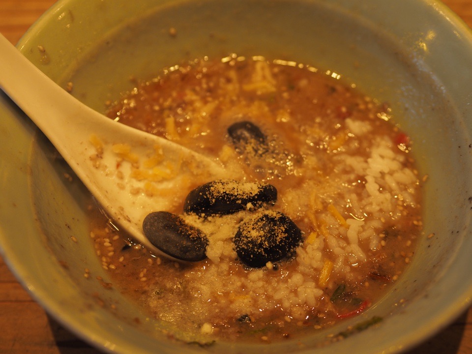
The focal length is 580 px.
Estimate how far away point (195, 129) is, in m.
0.169
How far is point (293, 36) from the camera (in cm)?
17.7
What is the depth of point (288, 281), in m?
0.142
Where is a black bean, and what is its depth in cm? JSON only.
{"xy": [228, 197], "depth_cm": 14.3}
